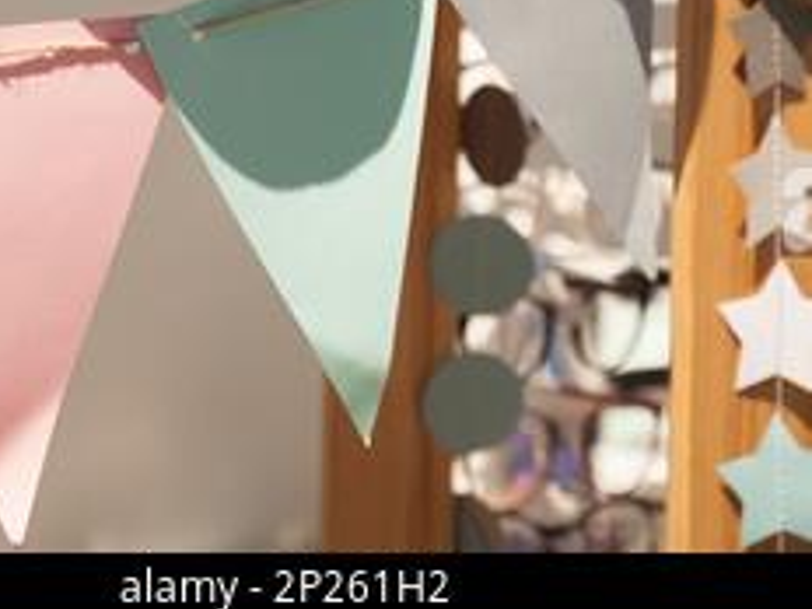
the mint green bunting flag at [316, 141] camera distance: 4.4 feet
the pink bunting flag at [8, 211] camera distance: 4.3 feet
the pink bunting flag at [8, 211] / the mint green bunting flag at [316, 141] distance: 0.4 feet
